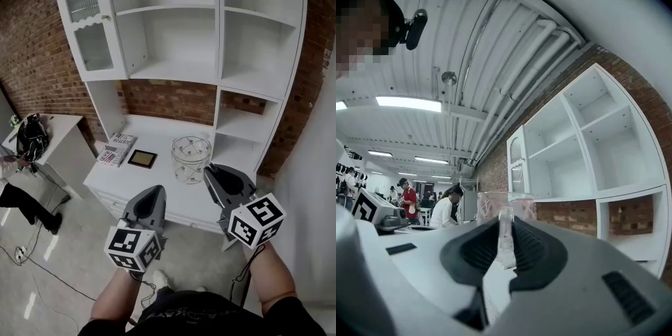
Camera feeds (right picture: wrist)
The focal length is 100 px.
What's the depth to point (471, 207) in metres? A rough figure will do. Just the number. 2.6
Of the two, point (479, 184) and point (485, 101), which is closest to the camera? point (485, 101)
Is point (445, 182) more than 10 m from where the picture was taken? No.
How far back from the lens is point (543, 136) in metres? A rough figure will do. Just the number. 0.9
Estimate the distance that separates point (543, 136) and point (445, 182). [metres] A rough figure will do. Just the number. 4.6
